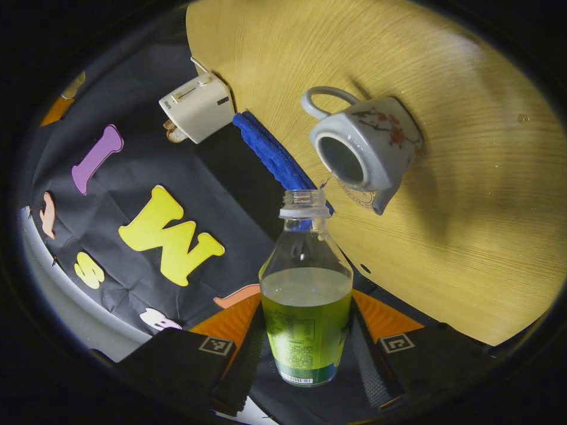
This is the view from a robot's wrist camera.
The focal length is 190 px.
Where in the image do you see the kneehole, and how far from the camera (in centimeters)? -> The camera can't see the kneehole from here.
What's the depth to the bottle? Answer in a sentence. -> The depth is 9.2 cm.
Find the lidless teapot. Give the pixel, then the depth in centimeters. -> (366, 151), 8.1 cm
